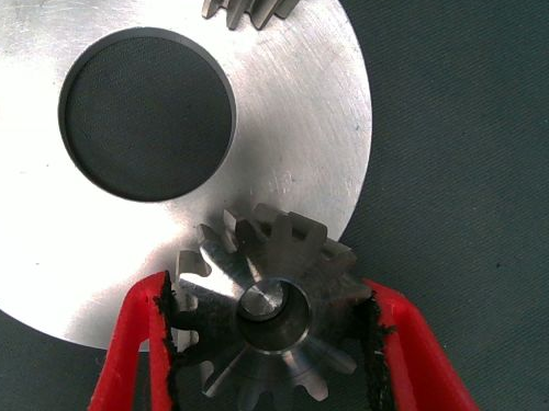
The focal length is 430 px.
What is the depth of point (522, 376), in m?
0.147
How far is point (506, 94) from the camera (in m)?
0.146
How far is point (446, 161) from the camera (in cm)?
14.3
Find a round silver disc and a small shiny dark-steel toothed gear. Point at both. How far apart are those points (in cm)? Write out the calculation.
Round silver disc: at (51, 247), depth ≈ 11.8 cm
Small shiny dark-steel toothed gear: at (267, 294), depth ≈ 9.0 cm
Gap in the image plane ≈ 5.7 cm
Depth gap = 11.8 − 9.0 = 2.8 cm
Total distance = √(gap in the image plane² + depth gap²) = √(5.7² + 2.8²) = 6.4 cm
